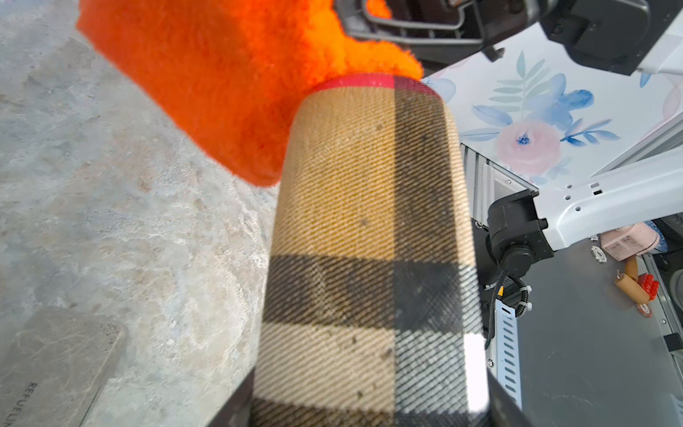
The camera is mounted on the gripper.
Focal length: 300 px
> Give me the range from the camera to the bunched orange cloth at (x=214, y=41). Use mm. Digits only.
118
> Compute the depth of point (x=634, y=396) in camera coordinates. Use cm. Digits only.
47.3
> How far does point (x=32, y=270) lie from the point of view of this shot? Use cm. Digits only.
31.0
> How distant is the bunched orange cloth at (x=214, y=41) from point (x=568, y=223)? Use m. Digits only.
0.401
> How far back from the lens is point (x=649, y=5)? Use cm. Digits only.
16.8
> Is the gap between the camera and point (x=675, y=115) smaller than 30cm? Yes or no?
no
